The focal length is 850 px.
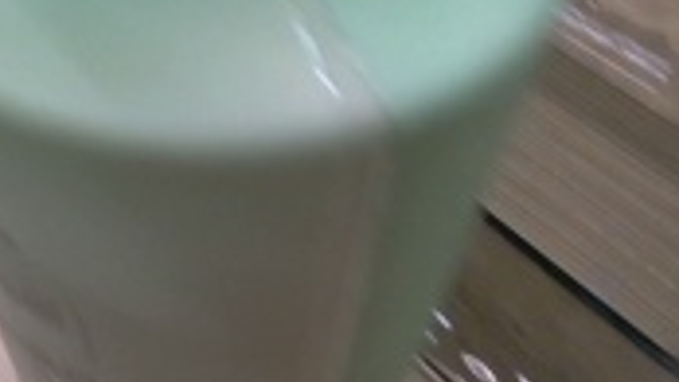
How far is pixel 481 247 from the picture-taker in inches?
8.11

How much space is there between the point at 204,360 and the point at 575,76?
0.874ft

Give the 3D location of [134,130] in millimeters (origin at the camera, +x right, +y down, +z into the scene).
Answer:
(-19, -6, 79)

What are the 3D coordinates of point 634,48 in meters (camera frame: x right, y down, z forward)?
(0.108, -0.053, 0.333)

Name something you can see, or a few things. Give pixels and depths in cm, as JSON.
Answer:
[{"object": "bottle", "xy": [216, 173], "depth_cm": 8.1}]

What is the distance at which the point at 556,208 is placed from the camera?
303mm

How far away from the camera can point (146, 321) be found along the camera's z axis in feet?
0.334

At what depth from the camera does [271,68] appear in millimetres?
82

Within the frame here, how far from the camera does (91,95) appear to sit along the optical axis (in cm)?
7.9

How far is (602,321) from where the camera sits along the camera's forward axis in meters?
0.188

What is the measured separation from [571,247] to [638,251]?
2.2 centimetres

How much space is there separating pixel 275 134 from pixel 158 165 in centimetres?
1.2

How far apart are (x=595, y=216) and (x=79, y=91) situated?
25.0cm

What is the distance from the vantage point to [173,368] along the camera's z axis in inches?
4.34

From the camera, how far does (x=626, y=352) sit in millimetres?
188
